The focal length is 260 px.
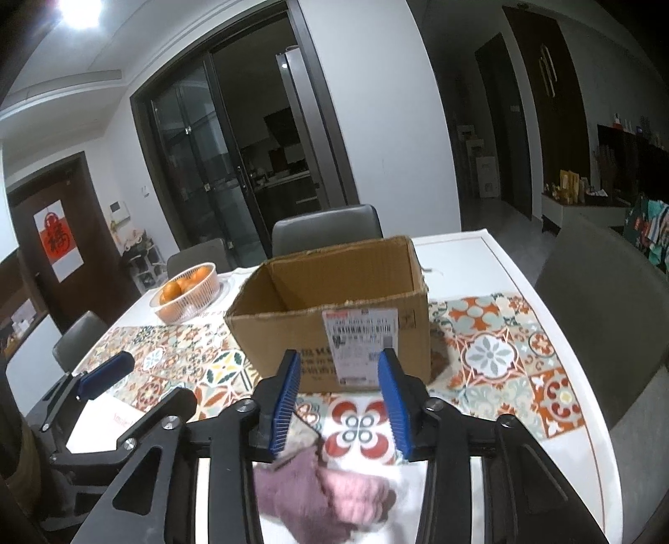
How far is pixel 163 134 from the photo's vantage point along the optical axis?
1.458 metres

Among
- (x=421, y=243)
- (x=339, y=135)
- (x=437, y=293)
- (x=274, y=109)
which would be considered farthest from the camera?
(x=274, y=109)

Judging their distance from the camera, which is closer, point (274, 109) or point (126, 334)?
point (126, 334)

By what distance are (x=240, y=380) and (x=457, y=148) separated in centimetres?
375.3

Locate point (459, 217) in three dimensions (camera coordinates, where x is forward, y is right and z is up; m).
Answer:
(1.393, 0.728, 0.427)

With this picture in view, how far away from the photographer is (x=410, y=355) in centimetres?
27.5

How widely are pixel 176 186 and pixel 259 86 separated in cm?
226.1

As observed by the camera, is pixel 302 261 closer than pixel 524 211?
Yes

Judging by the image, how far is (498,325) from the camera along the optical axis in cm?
35.1

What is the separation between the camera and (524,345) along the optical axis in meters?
0.300

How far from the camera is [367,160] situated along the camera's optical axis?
1321 mm

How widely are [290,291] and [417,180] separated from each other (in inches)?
47.87

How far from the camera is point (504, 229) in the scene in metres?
2.135

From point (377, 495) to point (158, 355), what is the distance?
61.7 cm

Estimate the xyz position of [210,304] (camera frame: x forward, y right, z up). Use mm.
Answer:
(687, -371, -48)

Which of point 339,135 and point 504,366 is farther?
point 339,135

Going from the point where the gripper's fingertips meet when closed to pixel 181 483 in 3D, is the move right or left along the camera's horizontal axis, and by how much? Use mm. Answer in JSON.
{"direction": "left", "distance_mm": 47}

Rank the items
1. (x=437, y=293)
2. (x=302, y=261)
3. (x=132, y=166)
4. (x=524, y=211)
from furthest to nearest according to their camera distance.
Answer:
(x=524, y=211) → (x=132, y=166) → (x=437, y=293) → (x=302, y=261)

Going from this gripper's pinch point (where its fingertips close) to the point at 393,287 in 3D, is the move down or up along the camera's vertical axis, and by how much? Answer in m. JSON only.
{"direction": "up", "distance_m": 0.038}

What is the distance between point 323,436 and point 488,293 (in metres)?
0.368

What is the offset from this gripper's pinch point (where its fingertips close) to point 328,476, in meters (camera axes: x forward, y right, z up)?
(0.065, -0.011, -0.138)

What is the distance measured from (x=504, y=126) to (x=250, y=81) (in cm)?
344.6

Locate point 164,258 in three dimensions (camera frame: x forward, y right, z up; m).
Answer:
(1.999, -1.613, 0.275)

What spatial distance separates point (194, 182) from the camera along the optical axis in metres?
1.677

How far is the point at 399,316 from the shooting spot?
245 millimetres

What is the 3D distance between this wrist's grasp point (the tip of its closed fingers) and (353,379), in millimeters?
199

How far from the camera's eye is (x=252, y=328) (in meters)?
0.281
